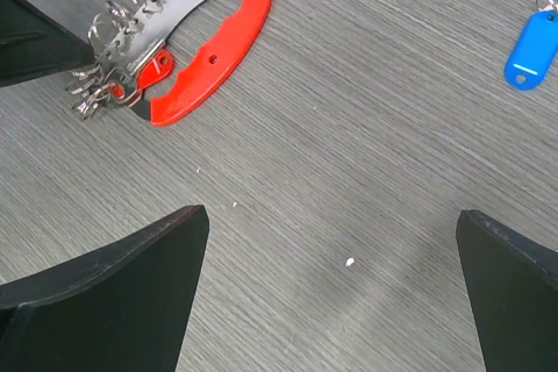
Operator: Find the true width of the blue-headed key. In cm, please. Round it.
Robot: ~2 cm
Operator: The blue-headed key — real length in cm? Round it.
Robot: ~5 cm
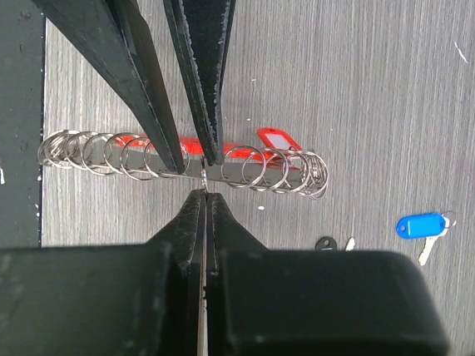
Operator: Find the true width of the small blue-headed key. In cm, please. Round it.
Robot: ~2 cm
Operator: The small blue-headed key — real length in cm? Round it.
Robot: ~5 cm
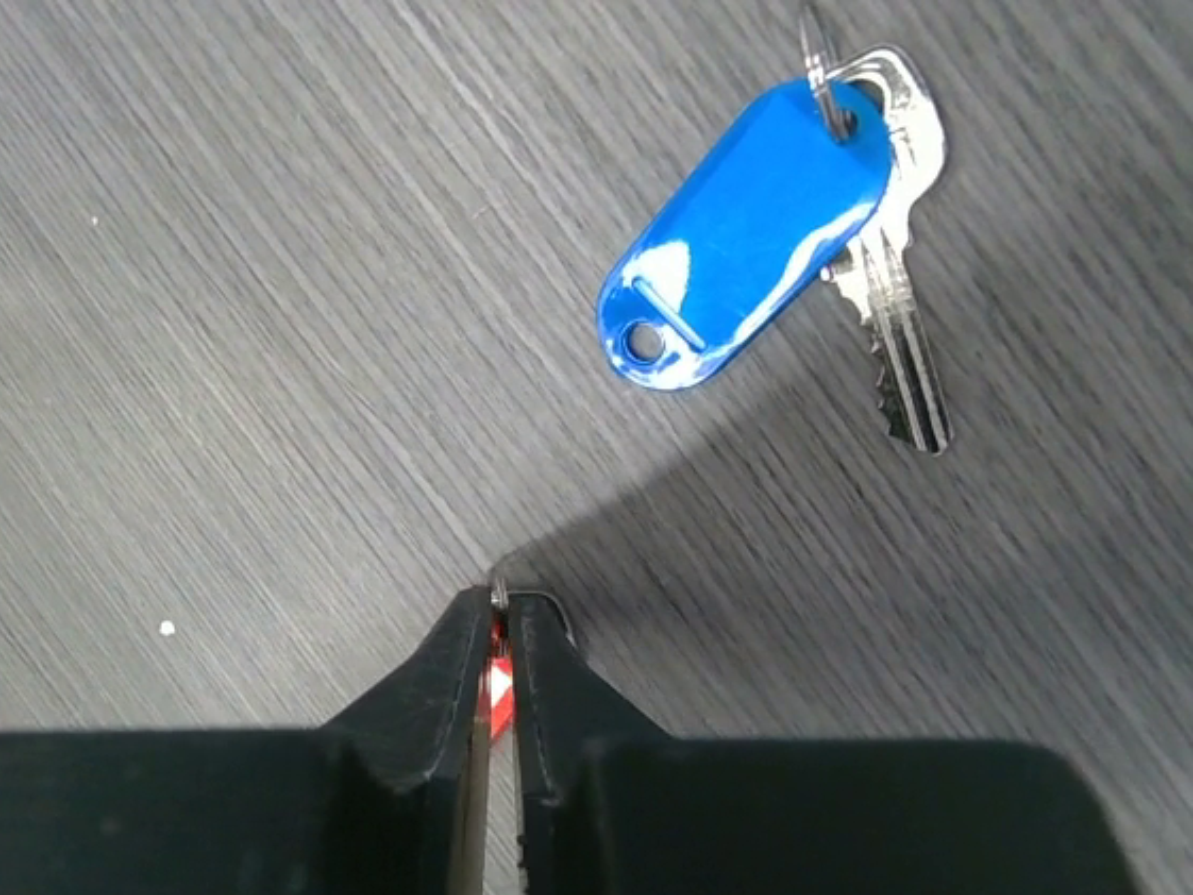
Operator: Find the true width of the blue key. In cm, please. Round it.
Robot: ~2 cm
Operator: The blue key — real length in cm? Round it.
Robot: ~5 cm
